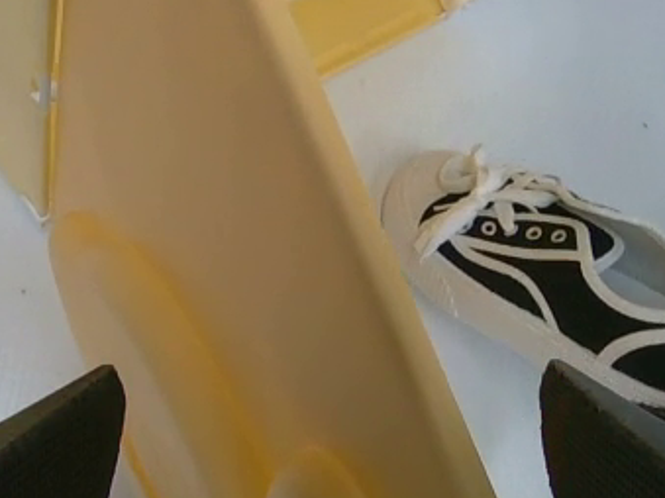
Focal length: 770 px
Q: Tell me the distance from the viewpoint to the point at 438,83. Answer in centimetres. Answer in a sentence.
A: I'd estimate 56.9 cm.
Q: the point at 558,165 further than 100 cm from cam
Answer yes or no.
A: No
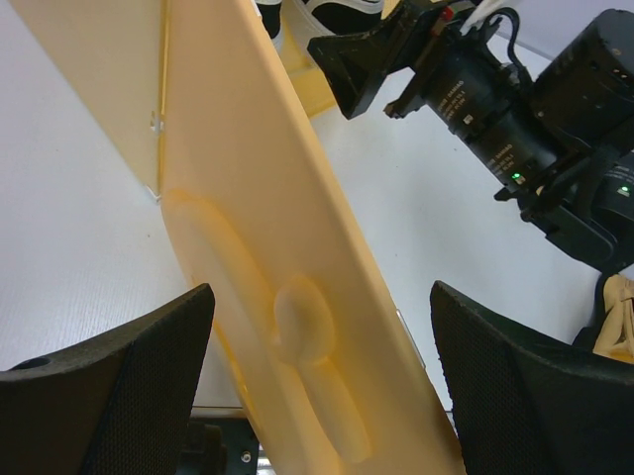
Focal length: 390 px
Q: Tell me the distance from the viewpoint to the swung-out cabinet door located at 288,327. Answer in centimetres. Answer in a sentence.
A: I'd estimate 17.1 cm.
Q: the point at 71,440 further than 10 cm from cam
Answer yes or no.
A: No
